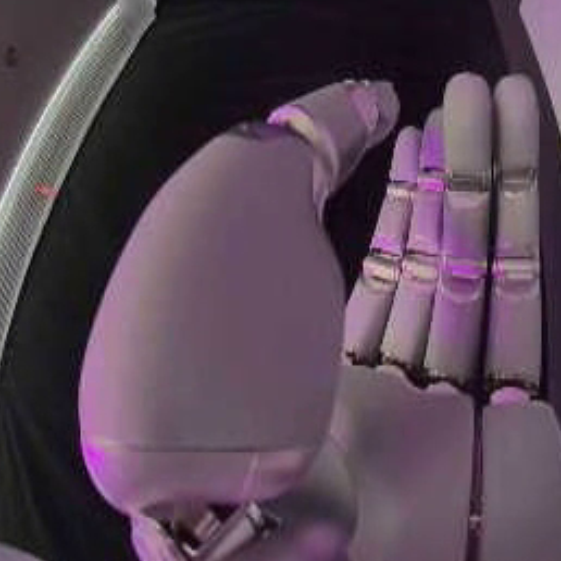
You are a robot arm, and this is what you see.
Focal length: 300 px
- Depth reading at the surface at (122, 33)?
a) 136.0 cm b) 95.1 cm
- a
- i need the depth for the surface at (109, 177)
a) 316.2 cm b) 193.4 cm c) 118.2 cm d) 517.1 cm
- c
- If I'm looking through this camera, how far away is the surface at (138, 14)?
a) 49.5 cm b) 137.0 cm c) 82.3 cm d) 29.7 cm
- b
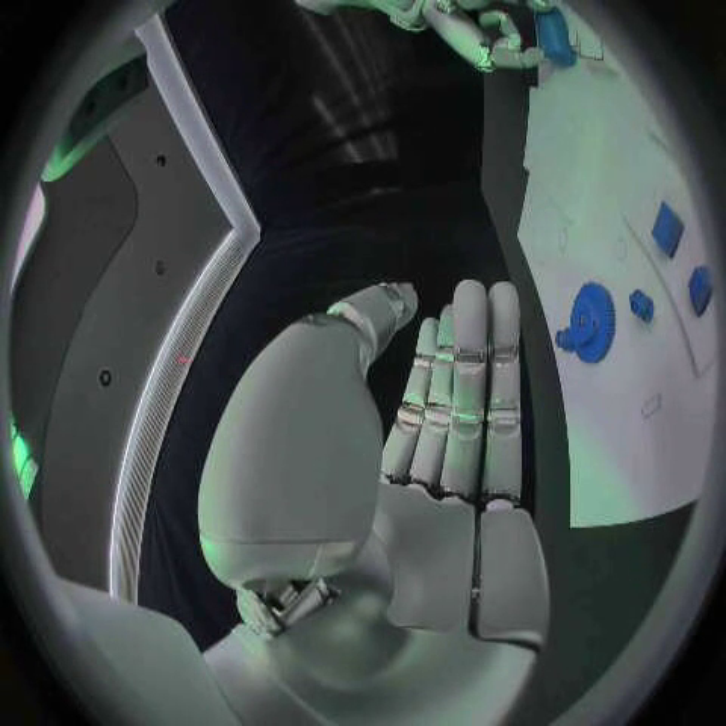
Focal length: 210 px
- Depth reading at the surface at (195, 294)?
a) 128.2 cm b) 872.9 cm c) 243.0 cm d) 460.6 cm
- a
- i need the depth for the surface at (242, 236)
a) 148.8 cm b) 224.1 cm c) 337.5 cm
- a
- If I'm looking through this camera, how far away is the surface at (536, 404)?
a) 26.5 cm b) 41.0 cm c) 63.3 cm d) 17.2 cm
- a
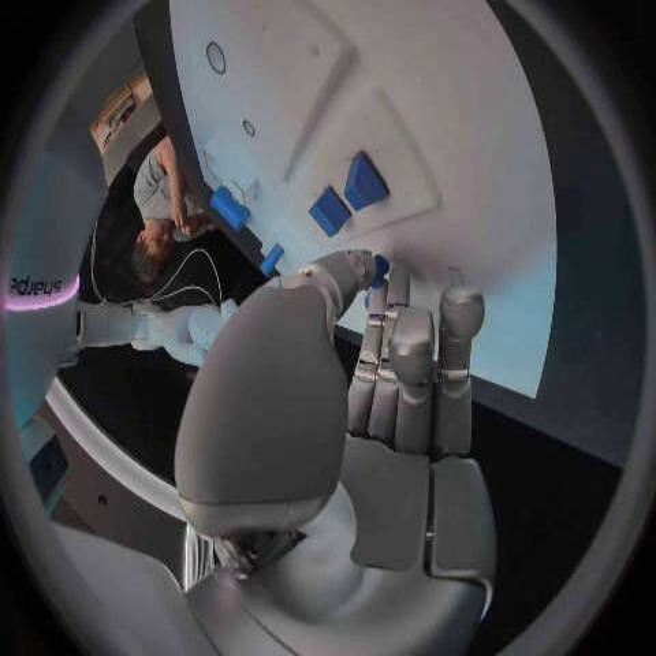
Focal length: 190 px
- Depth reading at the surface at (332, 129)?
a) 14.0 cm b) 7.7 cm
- b
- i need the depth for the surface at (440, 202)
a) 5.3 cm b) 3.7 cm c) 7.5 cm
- c
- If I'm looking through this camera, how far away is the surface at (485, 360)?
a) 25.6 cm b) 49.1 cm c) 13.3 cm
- c
